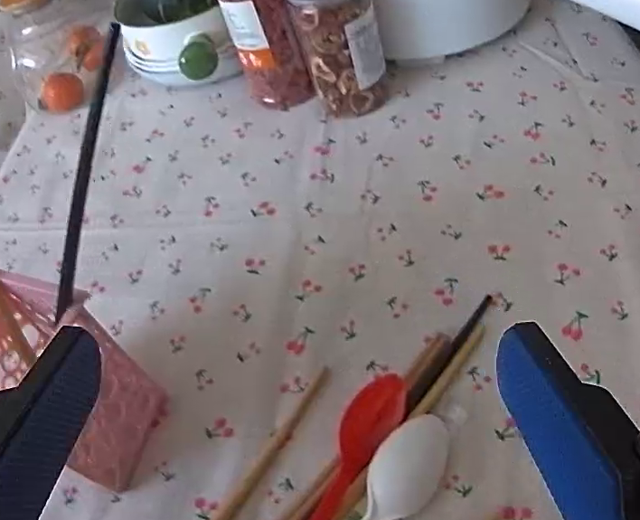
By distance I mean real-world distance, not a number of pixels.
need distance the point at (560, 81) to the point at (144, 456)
roughly 383 mm
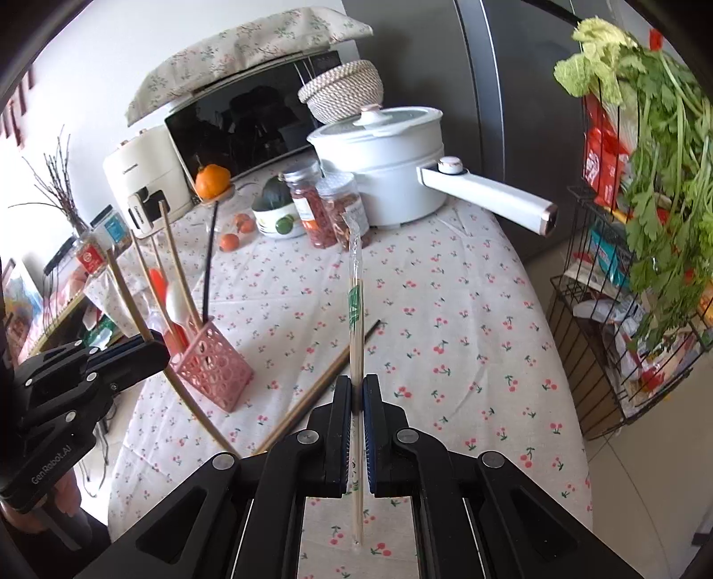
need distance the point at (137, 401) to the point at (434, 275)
roughly 514 mm
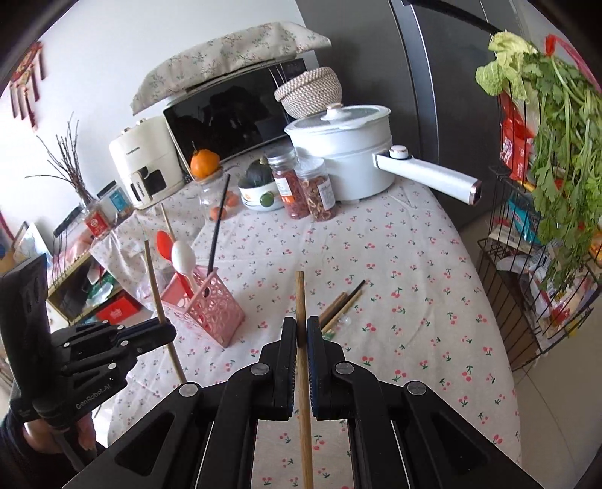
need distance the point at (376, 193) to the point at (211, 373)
roughly 473 mm
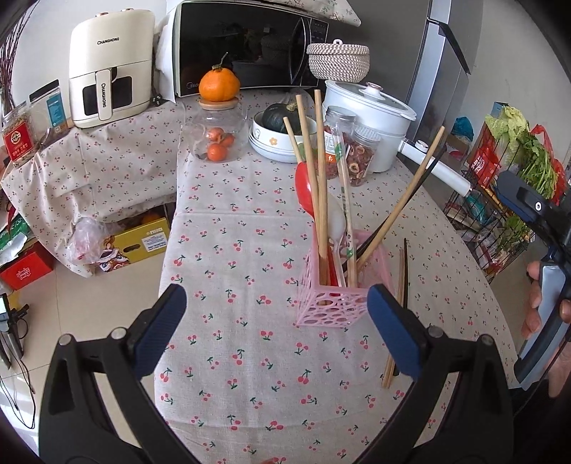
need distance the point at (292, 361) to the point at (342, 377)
roughly 61 mm
